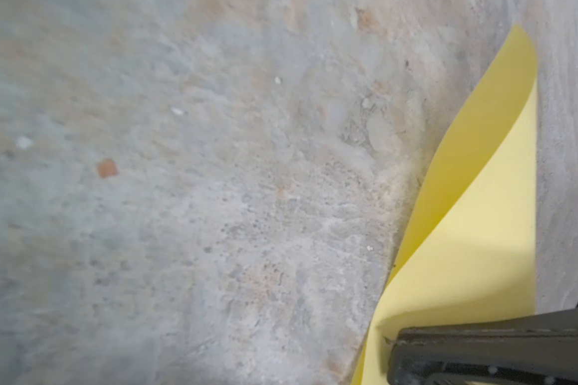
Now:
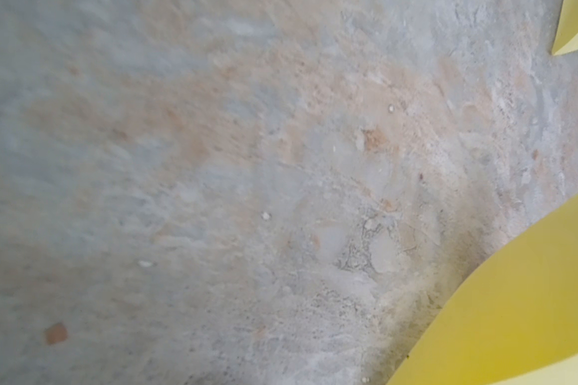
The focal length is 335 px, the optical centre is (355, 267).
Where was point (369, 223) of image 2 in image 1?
[365, 102]
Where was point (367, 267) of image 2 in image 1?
[366, 143]
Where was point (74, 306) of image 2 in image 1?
[120, 143]
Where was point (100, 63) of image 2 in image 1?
out of view
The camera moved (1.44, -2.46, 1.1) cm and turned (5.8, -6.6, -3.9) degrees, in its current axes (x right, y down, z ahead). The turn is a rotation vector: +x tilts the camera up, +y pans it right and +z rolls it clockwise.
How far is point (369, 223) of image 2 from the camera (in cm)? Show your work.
In image 1: (365, 102)
Lens distortion: small, but non-square pixels can throw off triangulation
Depth by eye ≈ 9.8 cm
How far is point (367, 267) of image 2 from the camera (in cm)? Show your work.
In image 1: (366, 143)
Lens distortion: small, but non-square pixels can throw off triangulation
Depth by eye ≈ 9.8 cm
